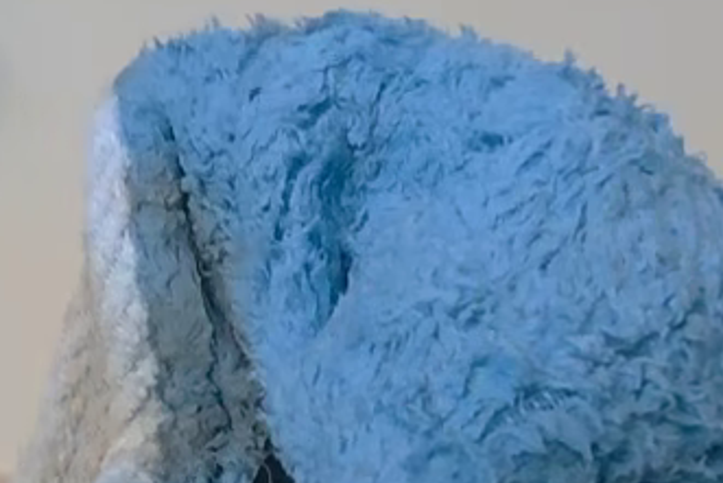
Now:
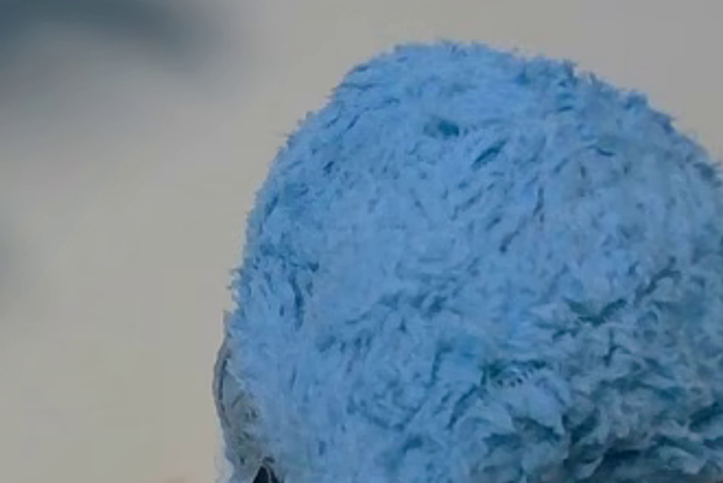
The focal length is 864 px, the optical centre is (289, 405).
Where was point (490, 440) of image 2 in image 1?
moved
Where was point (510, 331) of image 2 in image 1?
moved
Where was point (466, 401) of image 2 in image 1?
moved
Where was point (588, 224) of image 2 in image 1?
moved
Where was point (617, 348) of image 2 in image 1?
moved
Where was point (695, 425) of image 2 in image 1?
moved
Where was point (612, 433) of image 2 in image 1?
moved
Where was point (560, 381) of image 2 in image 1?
moved
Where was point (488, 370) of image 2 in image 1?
moved
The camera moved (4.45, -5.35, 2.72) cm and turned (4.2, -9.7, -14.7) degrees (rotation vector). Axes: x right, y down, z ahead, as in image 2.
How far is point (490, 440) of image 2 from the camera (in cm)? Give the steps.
Same point in image 1: it moved, so can't triangulate
Estimated depth: about 8.0 cm
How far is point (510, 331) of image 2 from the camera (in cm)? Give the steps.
Same point in image 1: it moved, so can't triangulate
Estimated depth: about 8.1 cm
